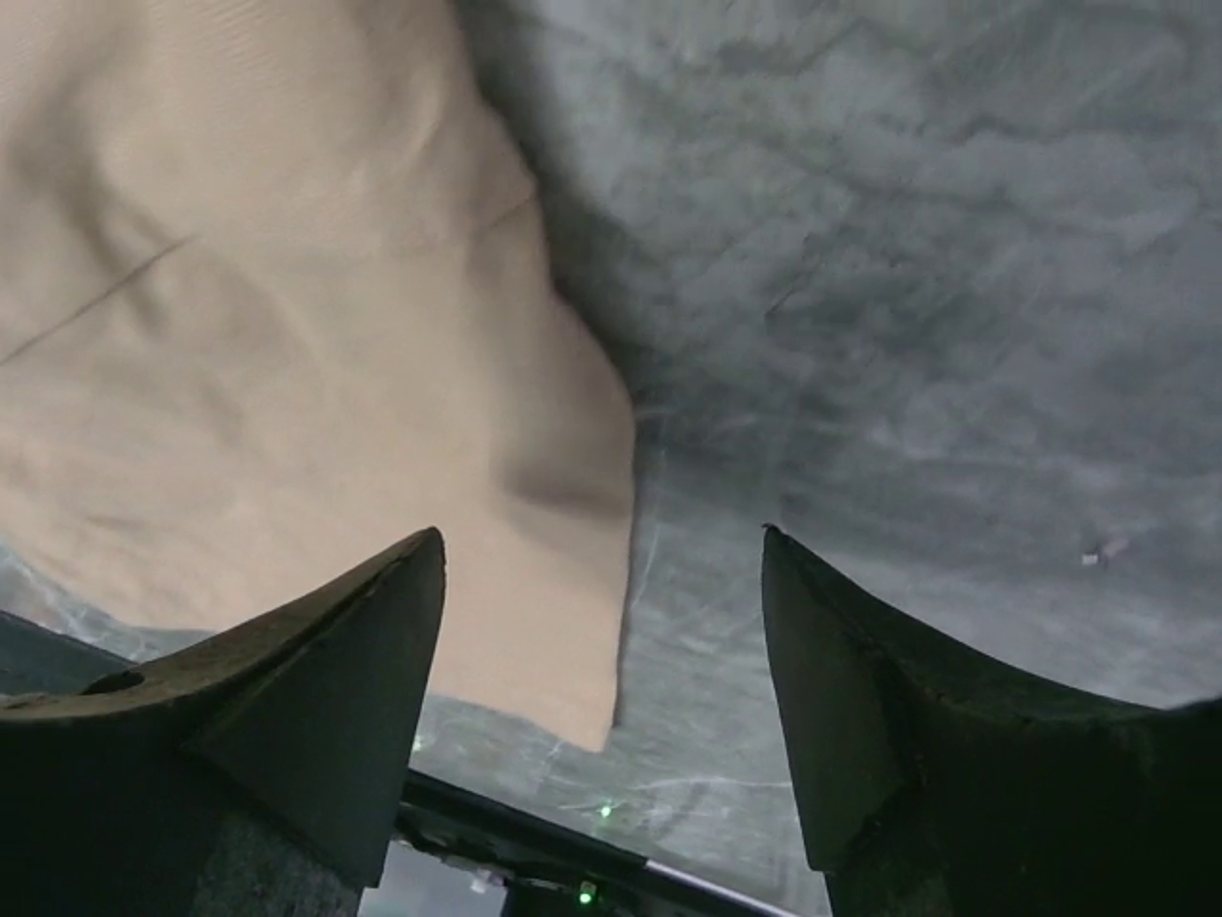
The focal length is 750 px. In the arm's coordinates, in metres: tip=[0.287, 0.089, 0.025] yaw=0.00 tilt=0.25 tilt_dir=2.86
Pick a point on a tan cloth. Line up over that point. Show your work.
Tan cloth: pixel (291, 344)
Spot straight below the gripper: (617, 497)
Gap right in the image ≈ -0.066 m
Gap up in the image ≈ 0.029 m
Image right, in the arm's axes = (cos(yaw), sin(yaw)) = (cos(0.00), sin(0.00)) = (1.000, 0.000)
Image up, in the arm's axes = (-sin(yaw), cos(yaw)) = (0.000, 1.000)
Move = gap right × image right + gap up × image up = -0.066 × (1.000, 0.000) + 0.029 × (0.000, 1.000) = (-0.066, 0.029) m
Target = tip + move = (0.287, 0.089) + (-0.066, 0.029) = (0.221, 0.118) m
Distance to move = √((-0.066)² + 0.029²) = 0.072 m
Lined up before the move (within 0.02 m)? 0.072 ≥ 0.02, so no
